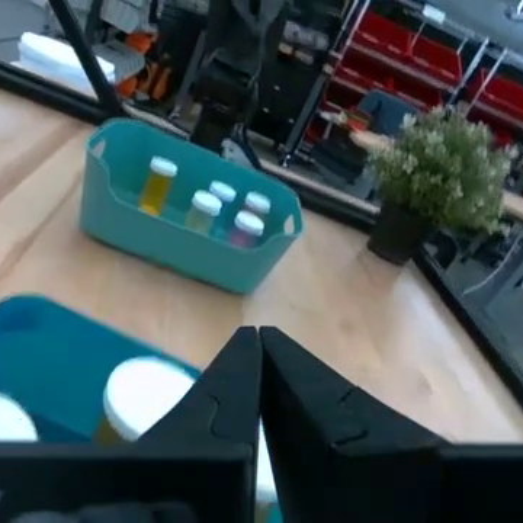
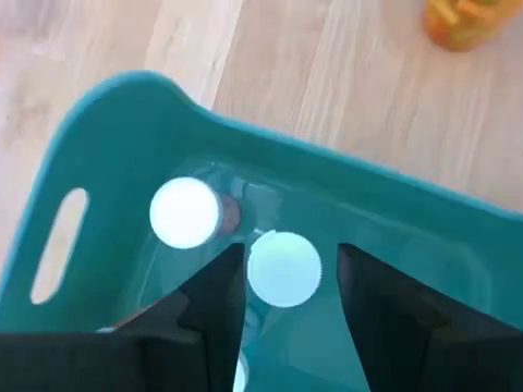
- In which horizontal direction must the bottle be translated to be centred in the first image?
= right
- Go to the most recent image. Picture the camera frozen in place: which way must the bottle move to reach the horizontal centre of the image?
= left
